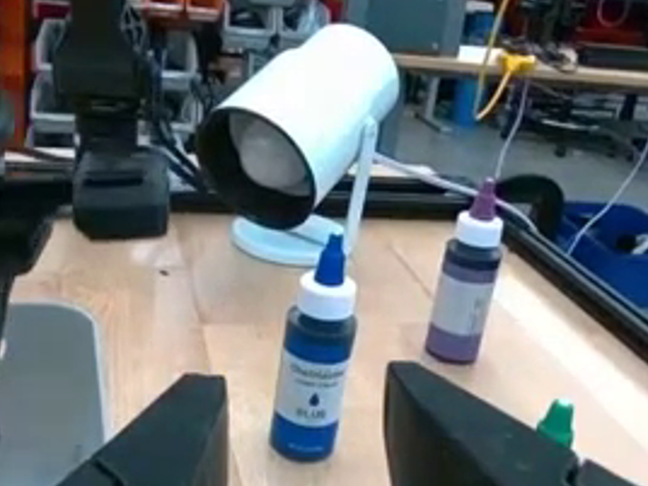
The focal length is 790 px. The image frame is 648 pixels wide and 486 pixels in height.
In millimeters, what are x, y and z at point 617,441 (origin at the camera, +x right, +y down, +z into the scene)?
(156, 107, 440)

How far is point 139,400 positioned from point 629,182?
3221 millimetres

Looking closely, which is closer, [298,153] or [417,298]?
[298,153]

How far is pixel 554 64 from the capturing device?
2.332m

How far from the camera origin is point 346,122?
0.557 meters

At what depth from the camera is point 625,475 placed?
413 millimetres

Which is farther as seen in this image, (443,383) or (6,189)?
(6,189)

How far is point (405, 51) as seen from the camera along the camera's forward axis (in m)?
2.132

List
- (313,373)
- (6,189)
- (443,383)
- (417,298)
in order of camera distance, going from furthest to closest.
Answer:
(417,298), (313,373), (6,189), (443,383)

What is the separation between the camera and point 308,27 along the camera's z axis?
2.065 metres

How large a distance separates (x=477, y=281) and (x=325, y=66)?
0.197 metres

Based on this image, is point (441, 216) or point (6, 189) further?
point (441, 216)

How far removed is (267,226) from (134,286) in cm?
10.8

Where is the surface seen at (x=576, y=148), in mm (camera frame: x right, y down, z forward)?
(1157, -436, 3817)

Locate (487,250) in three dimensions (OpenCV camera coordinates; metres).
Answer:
(0.092, 0.005, 0.468)

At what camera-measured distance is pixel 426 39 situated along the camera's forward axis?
2.132 m

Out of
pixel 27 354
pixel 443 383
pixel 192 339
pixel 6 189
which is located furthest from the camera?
pixel 192 339

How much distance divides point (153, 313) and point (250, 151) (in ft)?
0.478

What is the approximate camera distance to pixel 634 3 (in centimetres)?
360.8

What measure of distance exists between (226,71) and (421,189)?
1451mm

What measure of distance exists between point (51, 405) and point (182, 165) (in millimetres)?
368

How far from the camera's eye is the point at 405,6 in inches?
82.38

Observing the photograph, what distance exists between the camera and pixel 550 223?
2.490 ft
